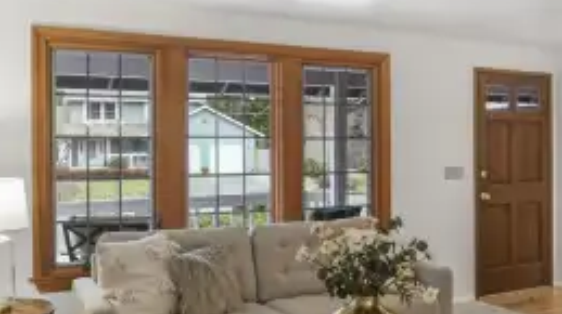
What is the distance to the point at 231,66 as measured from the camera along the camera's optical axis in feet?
15.3

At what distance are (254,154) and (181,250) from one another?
4.31ft

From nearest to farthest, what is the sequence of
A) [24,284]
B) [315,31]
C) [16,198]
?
[16,198] < [24,284] < [315,31]

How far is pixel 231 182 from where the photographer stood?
4.64m

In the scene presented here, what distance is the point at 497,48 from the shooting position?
557 cm

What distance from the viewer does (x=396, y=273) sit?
2.51 meters

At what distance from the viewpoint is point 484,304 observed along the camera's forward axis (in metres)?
5.27

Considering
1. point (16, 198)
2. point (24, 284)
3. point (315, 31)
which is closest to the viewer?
point (16, 198)

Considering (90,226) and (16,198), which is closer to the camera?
(16,198)

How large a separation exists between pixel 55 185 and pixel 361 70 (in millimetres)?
2447

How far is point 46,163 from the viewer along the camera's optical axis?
4.11 m

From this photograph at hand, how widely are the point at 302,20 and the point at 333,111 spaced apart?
0.76 m

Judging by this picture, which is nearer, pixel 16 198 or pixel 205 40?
pixel 16 198

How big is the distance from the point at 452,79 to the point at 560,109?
4.40ft

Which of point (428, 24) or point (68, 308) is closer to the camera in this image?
point (68, 308)

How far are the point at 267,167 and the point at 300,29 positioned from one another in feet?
3.56

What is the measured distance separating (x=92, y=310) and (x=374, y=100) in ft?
9.46

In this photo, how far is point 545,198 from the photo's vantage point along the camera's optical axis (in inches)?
230

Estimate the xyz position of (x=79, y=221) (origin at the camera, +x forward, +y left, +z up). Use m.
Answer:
(4.27, 1.31, -0.43)

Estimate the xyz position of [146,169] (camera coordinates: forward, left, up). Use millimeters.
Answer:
(4388, 899, -91)

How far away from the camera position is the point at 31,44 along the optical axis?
4072 mm

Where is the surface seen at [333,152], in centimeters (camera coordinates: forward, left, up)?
(502, -43, 3)

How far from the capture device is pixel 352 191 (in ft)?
16.7
